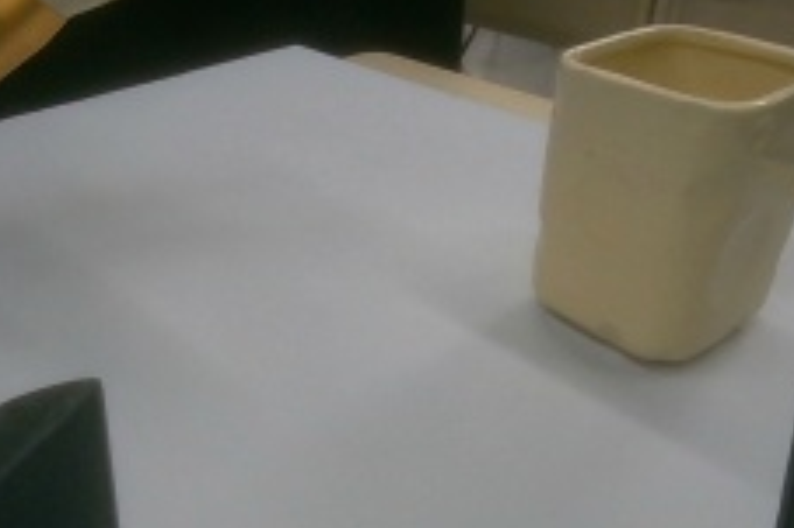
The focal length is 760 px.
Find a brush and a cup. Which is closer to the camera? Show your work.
Brush: at (8, 8), depth ≈ 29.6 cm
Cup: at (683, 187), depth ≈ 25.7 cm
Compare the depths: 25.7 < 29.6
Closer: cup
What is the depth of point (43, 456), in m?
0.073
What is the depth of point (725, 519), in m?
0.247
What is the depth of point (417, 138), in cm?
51.1
